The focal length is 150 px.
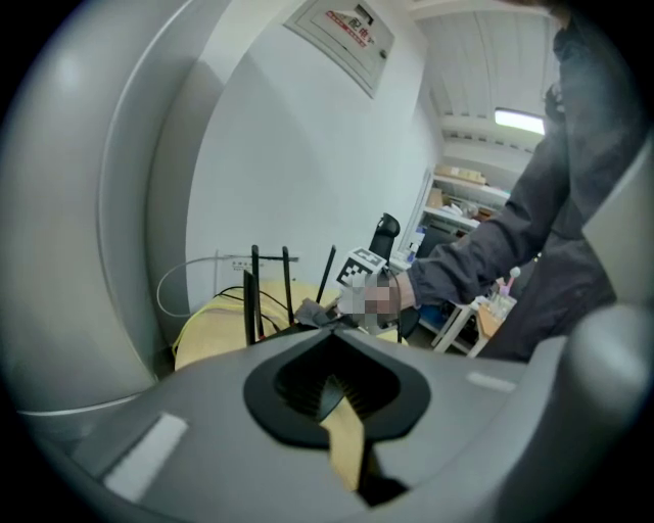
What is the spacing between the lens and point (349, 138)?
1.734 ft

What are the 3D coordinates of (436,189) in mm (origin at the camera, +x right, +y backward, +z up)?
(1238, -1461, 810)

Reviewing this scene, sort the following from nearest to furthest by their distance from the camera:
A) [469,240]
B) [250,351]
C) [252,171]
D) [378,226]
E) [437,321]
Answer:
[250,351]
[469,240]
[252,171]
[378,226]
[437,321]

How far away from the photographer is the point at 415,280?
0.796ft

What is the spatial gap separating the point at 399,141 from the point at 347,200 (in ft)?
1.683

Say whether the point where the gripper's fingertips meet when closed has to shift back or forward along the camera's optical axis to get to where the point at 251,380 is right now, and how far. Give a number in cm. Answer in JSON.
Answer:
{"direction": "back", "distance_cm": 6.0}

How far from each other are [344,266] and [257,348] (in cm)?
21.6

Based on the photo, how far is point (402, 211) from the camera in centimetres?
142.4

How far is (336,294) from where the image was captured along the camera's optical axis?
2.001 ft

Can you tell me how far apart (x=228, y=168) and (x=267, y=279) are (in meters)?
0.389

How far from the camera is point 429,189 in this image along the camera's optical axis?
1504 mm

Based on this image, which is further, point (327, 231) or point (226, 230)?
point (327, 231)

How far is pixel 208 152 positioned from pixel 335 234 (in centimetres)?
56.2

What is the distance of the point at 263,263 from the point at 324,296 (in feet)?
0.841

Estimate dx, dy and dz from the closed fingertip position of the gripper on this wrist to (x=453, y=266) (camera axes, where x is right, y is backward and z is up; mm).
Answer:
(194, -100, 44)

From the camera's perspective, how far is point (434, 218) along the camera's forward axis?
172.7 centimetres

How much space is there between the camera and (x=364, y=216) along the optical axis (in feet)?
2.548

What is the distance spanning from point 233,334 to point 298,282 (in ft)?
1.137

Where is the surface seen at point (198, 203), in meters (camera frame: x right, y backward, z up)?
(-0.354, -0.336, 0.155)

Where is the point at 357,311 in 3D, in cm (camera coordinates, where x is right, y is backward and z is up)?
(5.2, -26.8, -9.2)

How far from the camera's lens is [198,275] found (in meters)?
0.406

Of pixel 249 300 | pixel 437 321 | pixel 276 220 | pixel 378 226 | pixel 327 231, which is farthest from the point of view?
pixel 437 321

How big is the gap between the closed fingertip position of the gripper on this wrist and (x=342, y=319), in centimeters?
21.1

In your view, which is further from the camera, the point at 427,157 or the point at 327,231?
the point at 427,157

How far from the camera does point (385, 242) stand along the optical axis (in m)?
1.141

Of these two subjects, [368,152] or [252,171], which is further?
[368,152]

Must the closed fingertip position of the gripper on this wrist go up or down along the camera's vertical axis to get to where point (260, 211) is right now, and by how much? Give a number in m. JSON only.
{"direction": "up", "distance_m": 0.209}
